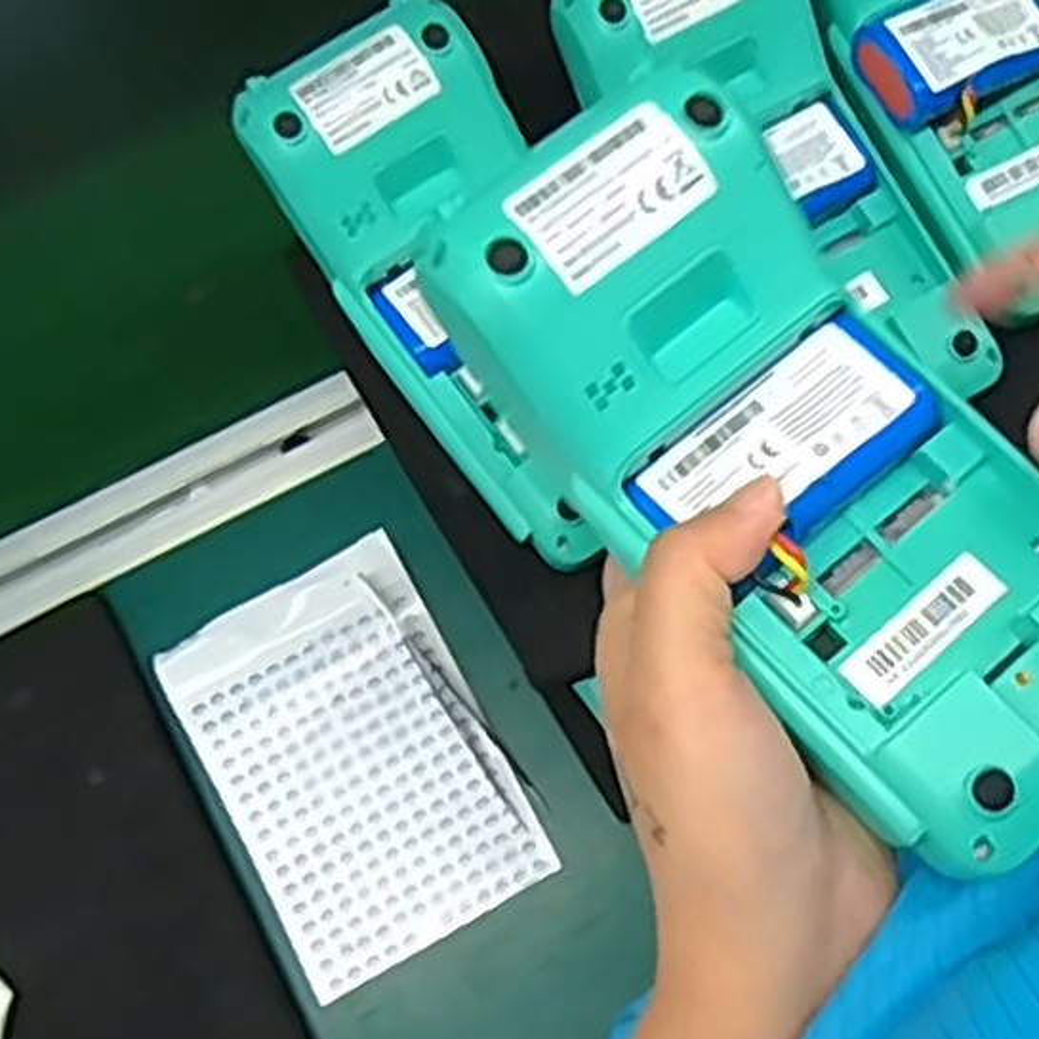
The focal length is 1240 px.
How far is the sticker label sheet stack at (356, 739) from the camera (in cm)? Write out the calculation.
Edges: (256, 597), (441, 942)
Actual size ≈ 16.4 cm
Size in pixels = sqrt((441 - 256)^2 + (942 - 597)^2) = 391 px
Depth = focal length * actual size / size in pixels = 1240 * 16.4 / 391 = 52.0 cm
